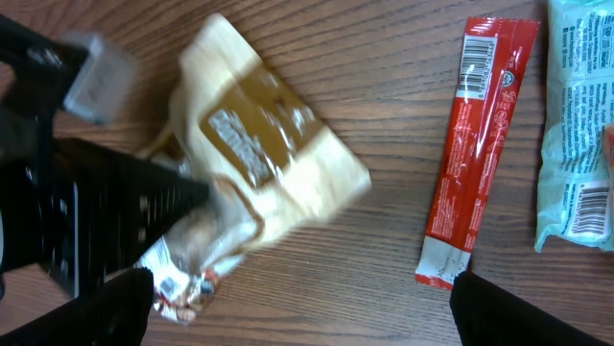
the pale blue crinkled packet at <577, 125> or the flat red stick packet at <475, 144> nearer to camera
The pale blue crinkled packet.
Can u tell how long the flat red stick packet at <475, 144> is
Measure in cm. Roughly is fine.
Around 15 centimetres.
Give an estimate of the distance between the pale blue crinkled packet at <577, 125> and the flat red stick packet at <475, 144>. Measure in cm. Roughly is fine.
Around 4 centimetres.
